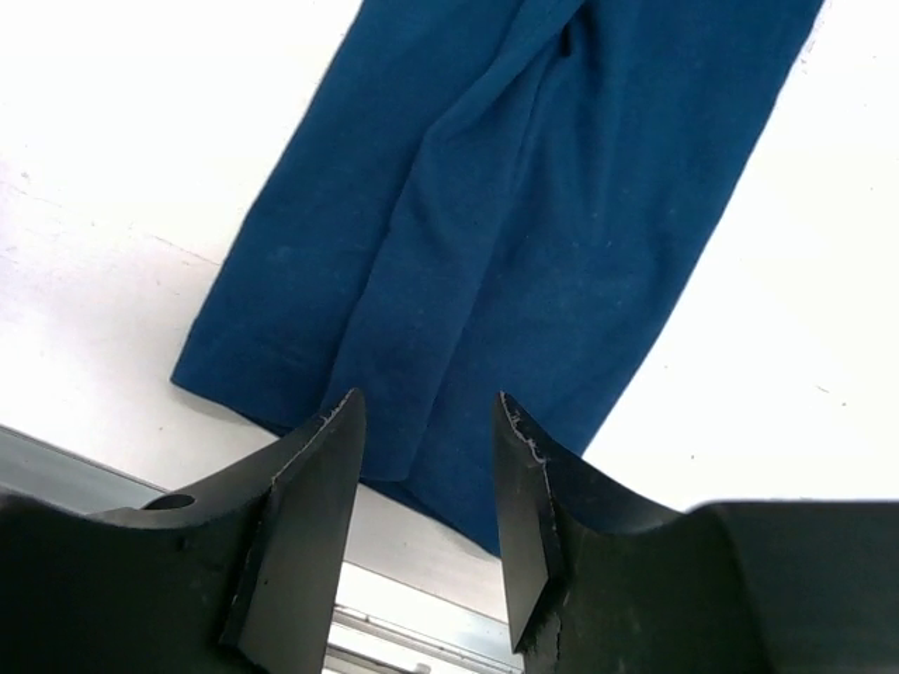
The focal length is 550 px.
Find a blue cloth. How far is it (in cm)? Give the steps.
Location: (485, 214)
Opposite edges: (316, 95), (682, 290)
Size in pixels = √((682 − 316)² + (290 − 95)²) = 415 px
Actual size ≈ 17.0 cm
Depth = focal length × actual size / size in pixels = 550 × 17.0 / 415 = 22.5 cm
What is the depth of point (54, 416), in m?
0.219
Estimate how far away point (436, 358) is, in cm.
21.1
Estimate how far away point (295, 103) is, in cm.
21.8
